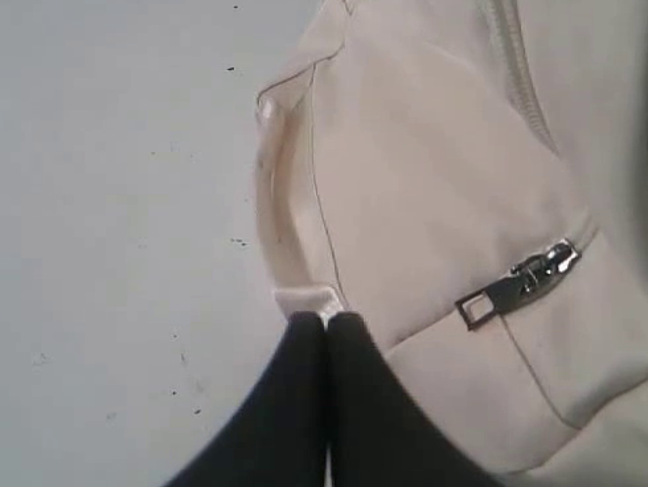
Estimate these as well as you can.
Of the spot at x=516, y=320 and the spot at x=45, y=373, which is a longer way from the camera?
The spot at x=45, y=373.

How far does the camera sit from the spot at x=345, y=171 (m)?
0.274 m.

Which one is more in the foreground, the spot at x=164, y=357 or the spot at x=365, y=371?
The spot at x=365, y=371.

Please report the distance between the lens and the spot at x=183, y=350. Use m.
0.282 m.

Does the spot at x=482, y=249 lie beyond 0.4 m of the camera?
No.

